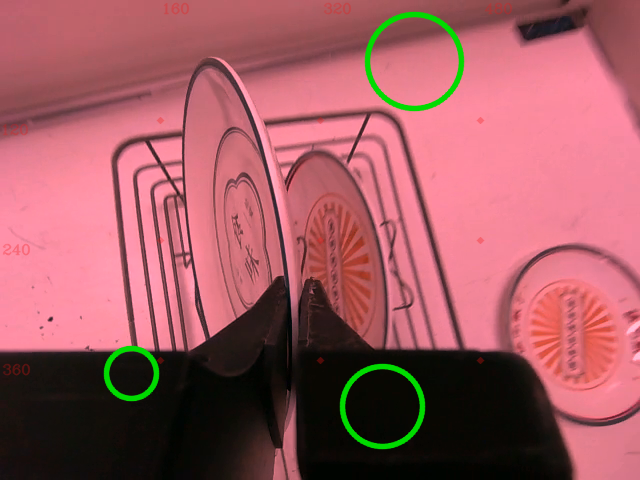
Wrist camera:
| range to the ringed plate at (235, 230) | 0.225 m |
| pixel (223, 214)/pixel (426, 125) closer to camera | pixel (223, 214) |
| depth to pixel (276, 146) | 0.452 m |
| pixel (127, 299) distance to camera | 0.394 m |
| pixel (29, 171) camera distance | 0.407 m |
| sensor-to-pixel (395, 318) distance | 0.432 m |
